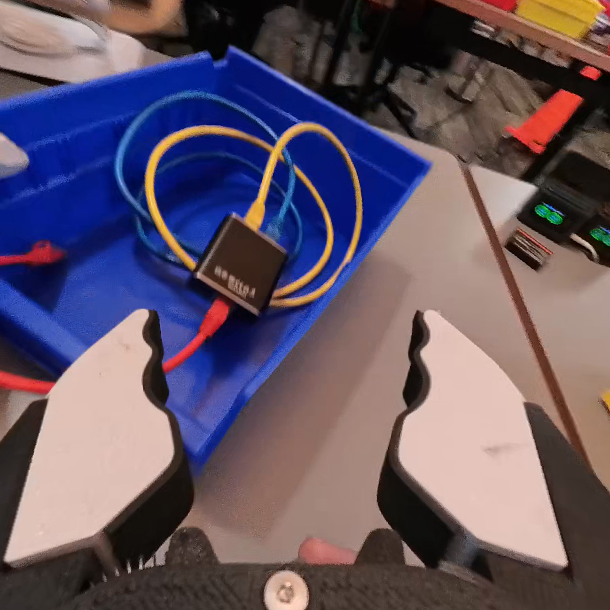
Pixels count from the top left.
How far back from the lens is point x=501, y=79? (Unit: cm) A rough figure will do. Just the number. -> 419
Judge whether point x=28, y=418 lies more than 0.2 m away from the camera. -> No
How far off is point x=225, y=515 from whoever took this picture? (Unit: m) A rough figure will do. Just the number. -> 0.20
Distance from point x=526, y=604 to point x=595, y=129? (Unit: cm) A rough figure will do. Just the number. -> 525
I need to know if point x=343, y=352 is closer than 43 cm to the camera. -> Yes
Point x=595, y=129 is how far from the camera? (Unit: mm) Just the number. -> 4098
